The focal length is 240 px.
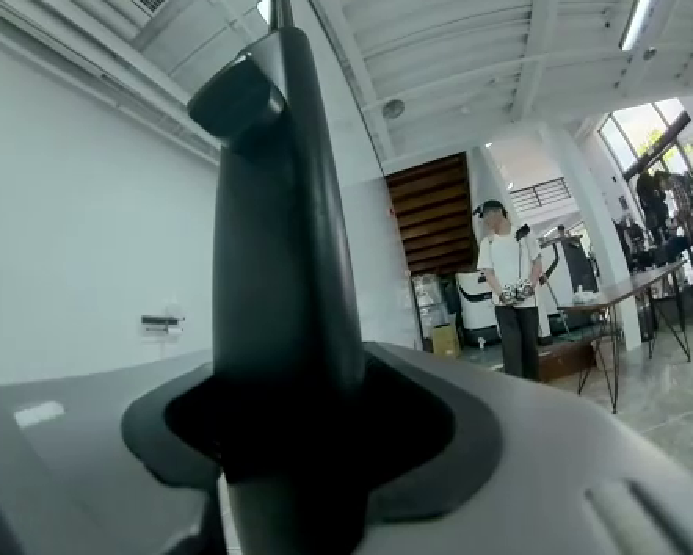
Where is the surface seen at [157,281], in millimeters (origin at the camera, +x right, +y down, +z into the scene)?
(-1220, 74, 1270)

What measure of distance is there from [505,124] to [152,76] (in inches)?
129.66

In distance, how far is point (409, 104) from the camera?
6.237 ft

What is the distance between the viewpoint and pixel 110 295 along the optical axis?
3.161ft

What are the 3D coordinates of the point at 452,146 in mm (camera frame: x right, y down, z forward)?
(1260, -1438, 2357)

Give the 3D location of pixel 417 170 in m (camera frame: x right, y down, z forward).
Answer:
(1.010, -1.426, 2.969)

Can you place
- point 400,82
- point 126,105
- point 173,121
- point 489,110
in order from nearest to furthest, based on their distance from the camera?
point 126,105 → point 173,121 → point 400,82 → point 489,110

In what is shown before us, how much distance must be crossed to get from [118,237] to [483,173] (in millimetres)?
3478

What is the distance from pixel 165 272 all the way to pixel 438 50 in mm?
2671

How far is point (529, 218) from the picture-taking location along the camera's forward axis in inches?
111.82

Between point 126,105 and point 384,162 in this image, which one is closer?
point 126,105

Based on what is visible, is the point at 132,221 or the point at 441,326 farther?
the point at 441,326

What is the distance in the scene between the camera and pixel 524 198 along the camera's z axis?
2.763 meters

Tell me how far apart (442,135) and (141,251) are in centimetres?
305.9

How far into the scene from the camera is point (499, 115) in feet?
6.792

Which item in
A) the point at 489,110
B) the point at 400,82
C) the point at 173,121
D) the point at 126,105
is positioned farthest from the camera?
the point at 489,110

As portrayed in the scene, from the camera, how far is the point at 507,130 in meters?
2.107

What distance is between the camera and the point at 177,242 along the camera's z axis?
4.768 ft

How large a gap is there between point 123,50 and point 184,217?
123.8 centimetres

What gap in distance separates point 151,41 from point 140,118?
0.564 m

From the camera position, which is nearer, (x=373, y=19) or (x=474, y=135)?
(x=373, y=19)

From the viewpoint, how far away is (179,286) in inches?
56.30

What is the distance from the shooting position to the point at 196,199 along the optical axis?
165.5 centimetres
